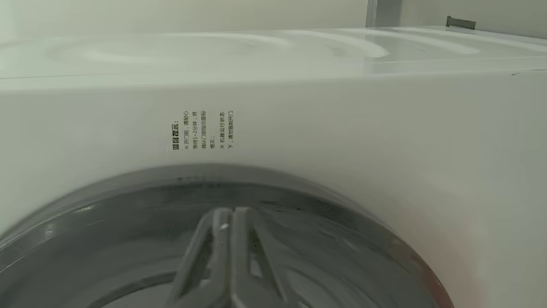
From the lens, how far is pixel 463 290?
46.5 centimetres

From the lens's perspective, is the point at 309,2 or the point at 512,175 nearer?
the point at 512,175

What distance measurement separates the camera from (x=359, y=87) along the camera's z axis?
402 millimetres

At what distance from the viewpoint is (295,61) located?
1.534ft

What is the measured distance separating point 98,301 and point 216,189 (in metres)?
0.15

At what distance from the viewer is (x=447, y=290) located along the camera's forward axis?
46.1 centimetres

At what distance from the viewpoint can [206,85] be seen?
38.2 centimetres

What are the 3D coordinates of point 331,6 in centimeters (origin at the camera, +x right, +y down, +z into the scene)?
(11.3, -28.7, 100.9)

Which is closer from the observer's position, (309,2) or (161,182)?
(161,182)

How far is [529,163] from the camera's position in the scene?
0.44 m

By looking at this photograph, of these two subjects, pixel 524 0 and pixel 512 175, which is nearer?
pixel 512 175

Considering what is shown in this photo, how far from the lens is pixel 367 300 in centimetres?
42.5

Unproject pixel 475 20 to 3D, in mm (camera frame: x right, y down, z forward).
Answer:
(324, -212, 827)

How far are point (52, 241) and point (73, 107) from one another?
10.3cm

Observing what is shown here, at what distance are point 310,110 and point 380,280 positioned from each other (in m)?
0.16

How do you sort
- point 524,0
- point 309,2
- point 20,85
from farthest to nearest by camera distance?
1. point 309,2
2. point 524,0
3. point 20,85

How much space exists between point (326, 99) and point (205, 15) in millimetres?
623

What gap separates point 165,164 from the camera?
388mm

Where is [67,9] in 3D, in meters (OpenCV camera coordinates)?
(-0.372, -0.260, 0.905)

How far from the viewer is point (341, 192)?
419mm

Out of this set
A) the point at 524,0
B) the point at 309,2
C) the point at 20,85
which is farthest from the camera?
the point at 309,2

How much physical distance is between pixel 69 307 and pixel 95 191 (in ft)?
0.35

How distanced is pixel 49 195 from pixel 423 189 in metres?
0.31
